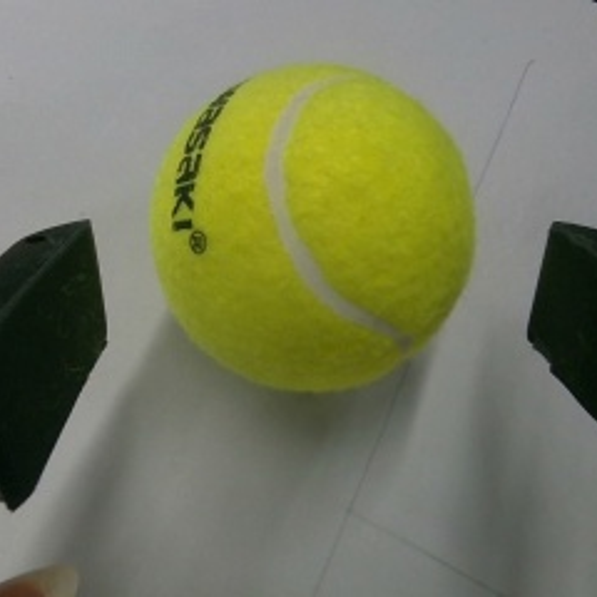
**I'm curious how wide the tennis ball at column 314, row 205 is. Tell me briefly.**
The tennis ball at column 314, row 205 is roughly 5.9 centimetres across.

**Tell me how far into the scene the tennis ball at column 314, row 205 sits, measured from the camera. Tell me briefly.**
The tennis ball at column 314, row 205 sits 8.5 centimetres from the camera.

